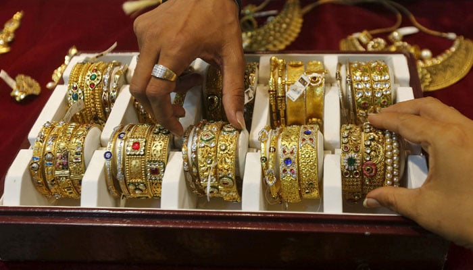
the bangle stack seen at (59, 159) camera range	25 inches
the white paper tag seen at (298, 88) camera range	26 inches
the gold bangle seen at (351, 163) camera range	24 inches
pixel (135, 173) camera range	25 inches
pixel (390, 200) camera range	23 inches
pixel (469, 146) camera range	22 inches
